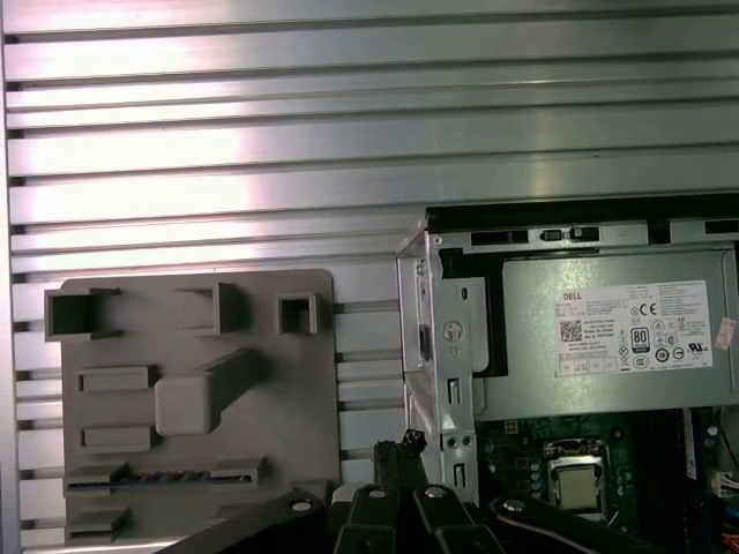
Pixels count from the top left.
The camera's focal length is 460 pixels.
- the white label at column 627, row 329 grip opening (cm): 4.2
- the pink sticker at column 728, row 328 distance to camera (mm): 221
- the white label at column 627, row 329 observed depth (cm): 22.0
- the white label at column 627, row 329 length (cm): 7.5
